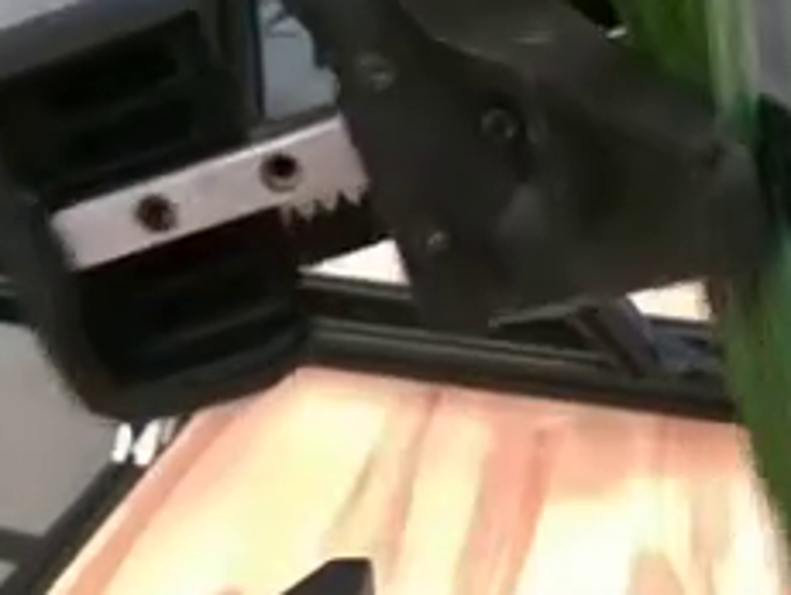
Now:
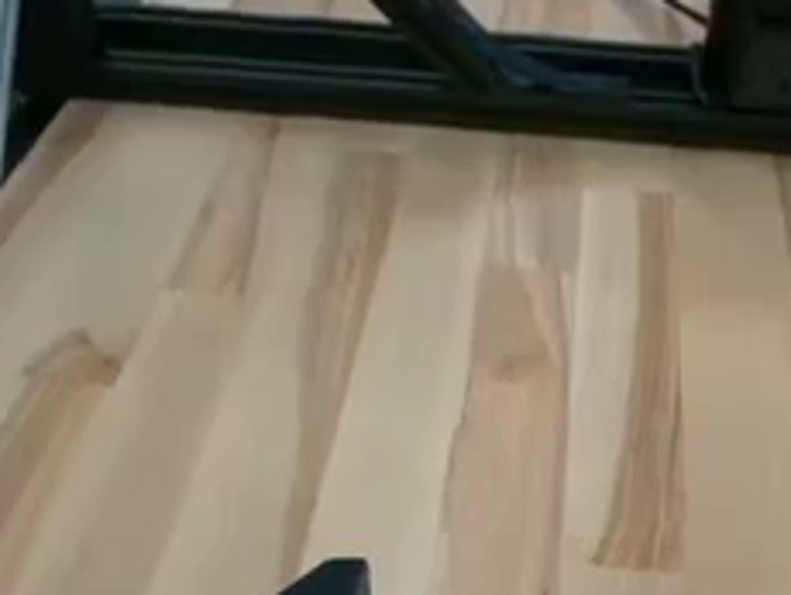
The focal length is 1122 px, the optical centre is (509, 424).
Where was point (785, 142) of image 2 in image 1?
out of view
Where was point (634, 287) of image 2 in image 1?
[789, 585]
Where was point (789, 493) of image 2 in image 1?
out of view
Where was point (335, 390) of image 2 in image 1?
out of view
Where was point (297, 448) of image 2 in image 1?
out of view
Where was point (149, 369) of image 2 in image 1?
out of view
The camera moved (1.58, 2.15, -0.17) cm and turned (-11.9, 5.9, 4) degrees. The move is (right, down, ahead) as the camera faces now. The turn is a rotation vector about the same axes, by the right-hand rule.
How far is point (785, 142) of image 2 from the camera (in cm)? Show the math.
Match in image 1: out of view, so can't triangulate
Estimated depth ≈ 57.5 cm
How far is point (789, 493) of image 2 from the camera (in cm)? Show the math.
Match in image 1: out of view, so can't triangulate
Estimated depth ≈ 40.8 cm
